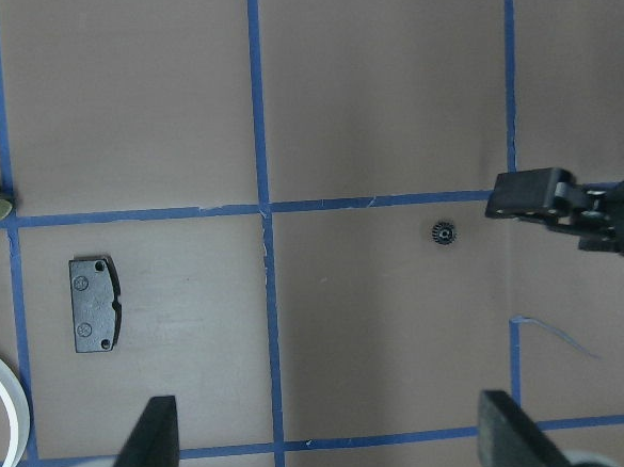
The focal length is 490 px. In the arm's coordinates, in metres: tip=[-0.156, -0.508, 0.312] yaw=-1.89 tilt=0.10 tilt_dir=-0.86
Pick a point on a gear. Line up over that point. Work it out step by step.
Gear: pixel (443, 230)
Going straight down, the gripper lands at: (285, 276)
Error right in the picture ≈ 0.153 m
Error up in the picture ≈ 0.041 m
Picture right, in the arm's axes = (cos(yaw), sin(yaw)) = (cos(-1.89), sin(-1.89)) = (-0.314, -0.949)
Picture up, in the arm's axes = (-sin(yaw), cos(yaw)) = (0.949, -0.314)
Move = error right × picture right + error up × picture up = 0.153 × (-0.314, -0.949) + 0.041 × (0.949, -0.314) = (-0.009, -0.158) m
Goal = tip + move = (-0.156, -0.508) + (-0.009, -0.158) = (-0.165, -0.666) m
Length of the move = √((-0.009)² + (-0.158)²) = 0.158 m
Lined up before moving (within 0.02 m)? 0.158 ≥ 0.02, so no
